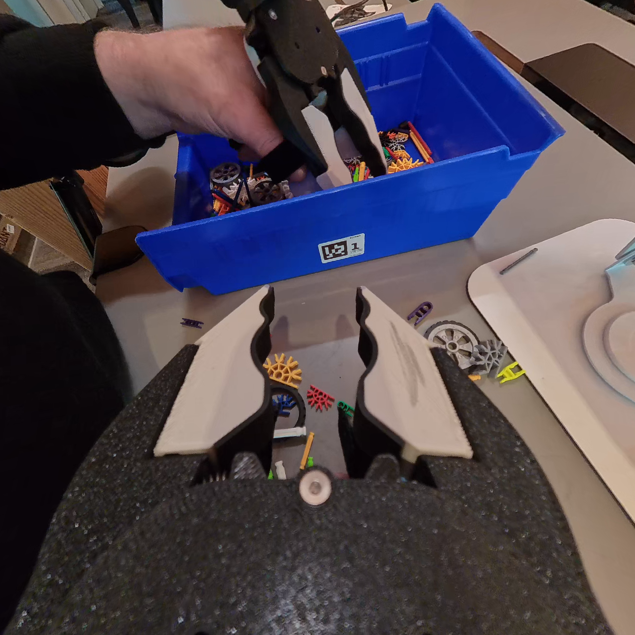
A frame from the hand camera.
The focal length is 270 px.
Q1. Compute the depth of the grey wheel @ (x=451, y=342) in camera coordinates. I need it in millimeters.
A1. It's 215 millimeters away.

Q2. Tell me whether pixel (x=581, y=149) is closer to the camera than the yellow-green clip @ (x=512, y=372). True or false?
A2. false

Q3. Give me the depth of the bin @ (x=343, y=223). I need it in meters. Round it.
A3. Depth: 0.20 meters.

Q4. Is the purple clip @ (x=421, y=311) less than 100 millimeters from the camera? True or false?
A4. false

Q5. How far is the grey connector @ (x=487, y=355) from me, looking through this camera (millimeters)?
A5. Roughly 201 millimeters from the viewpoint.

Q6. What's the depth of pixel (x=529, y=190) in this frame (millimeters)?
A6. About 274 millimeters from the camera.

